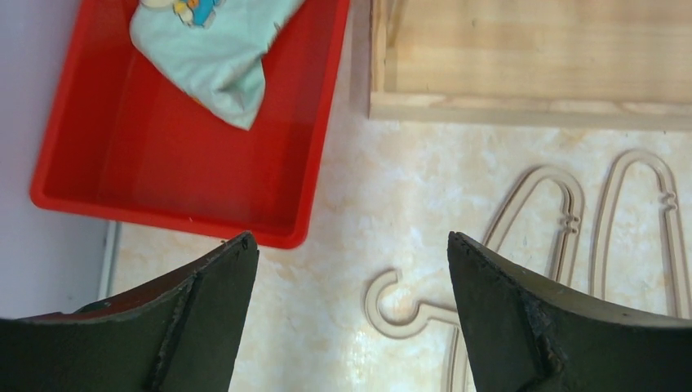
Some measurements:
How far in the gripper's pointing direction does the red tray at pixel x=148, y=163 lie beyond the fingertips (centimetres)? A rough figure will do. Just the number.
23
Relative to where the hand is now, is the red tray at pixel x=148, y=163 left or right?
left
